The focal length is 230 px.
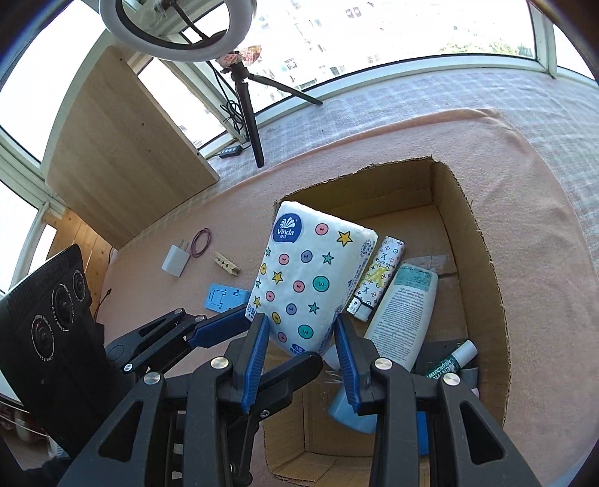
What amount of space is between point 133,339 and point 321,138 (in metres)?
0.380

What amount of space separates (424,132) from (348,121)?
0.138 m

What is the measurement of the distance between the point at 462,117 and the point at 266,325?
0.383 metres

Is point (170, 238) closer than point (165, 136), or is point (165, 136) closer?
point (165, 136)

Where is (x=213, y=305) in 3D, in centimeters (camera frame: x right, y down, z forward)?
(-12.0, 6.3, 29.9)

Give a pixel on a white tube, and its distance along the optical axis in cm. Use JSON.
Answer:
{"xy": [406, 311], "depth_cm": 16.4}

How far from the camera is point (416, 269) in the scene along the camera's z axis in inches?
7.16

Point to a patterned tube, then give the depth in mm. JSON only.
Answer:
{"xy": [378, 279], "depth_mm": 198}

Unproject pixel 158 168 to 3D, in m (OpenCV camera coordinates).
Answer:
(-0.311, -0.202, 0.408)

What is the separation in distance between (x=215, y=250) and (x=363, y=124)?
320mm

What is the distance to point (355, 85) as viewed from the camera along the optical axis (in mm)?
375

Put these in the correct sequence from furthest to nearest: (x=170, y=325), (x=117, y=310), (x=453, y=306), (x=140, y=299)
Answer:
1. (x=117, y=310)
2. (x=140, y=299)
3. (x=453, y=306)
4. (x=170, y=325)

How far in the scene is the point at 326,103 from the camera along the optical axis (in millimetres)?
399

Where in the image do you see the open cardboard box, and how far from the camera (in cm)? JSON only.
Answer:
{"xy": [483, 262], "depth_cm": 12.6}

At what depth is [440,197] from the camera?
19.0 cm

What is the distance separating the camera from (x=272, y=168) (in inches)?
14.41

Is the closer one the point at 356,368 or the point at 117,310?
the point at 356,368

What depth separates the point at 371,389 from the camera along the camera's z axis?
0.069 metres

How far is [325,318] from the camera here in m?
0.107

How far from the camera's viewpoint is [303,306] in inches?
4.37
